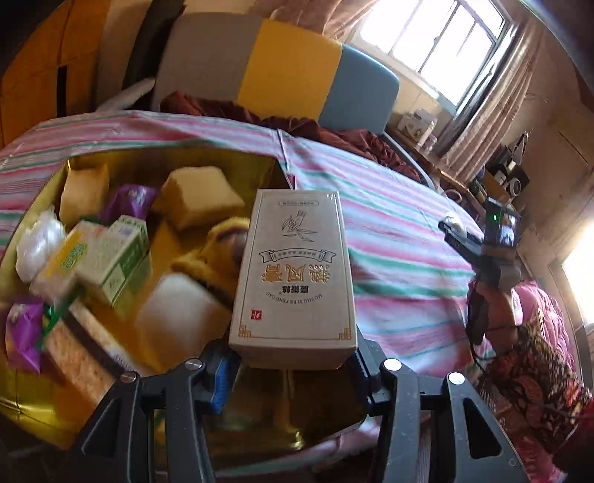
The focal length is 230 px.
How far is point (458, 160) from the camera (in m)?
1.346
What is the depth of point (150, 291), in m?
0.163
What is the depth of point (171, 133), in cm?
30.5
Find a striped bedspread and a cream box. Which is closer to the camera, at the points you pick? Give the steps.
Striped bedspread: at (409, 279), depth: about 28.4 cm
Cream box: at (293, 311), depth: about 8.9 cm
Comparison: 8.9 < 28.4
Closer to the camera: cream box
